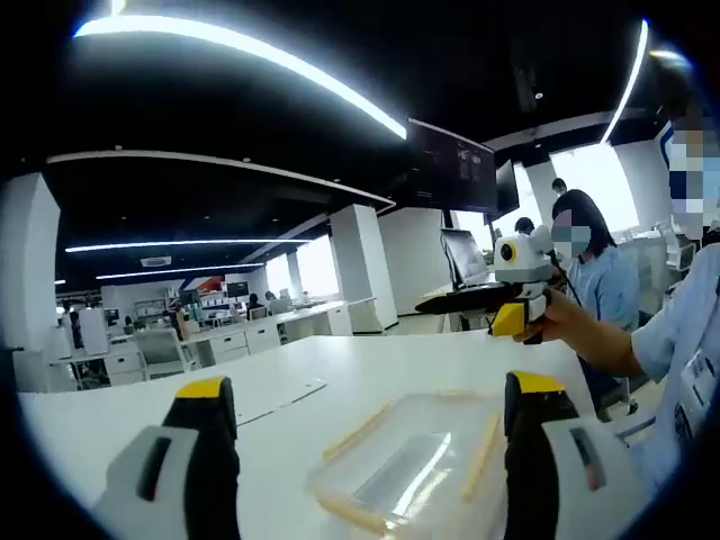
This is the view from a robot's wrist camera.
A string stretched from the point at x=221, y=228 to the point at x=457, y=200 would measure 473.7 cm.
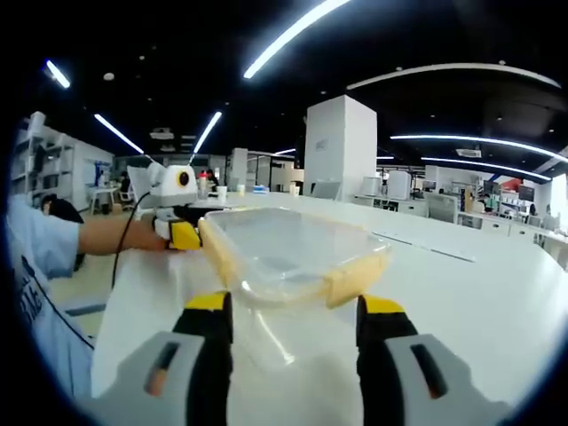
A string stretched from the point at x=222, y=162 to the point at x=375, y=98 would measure 479.9 cm.
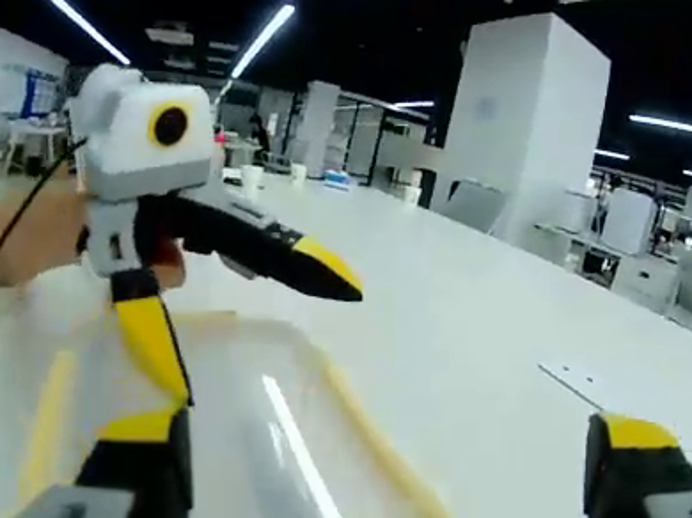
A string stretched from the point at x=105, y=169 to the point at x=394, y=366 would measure 29.7 cm.
